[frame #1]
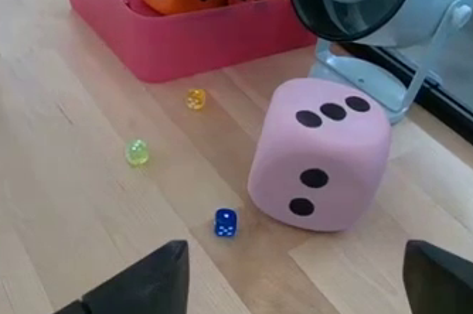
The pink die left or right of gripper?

Right.

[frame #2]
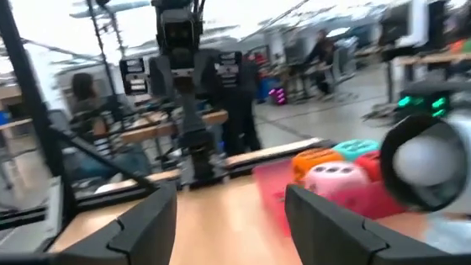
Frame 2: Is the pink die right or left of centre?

Right.

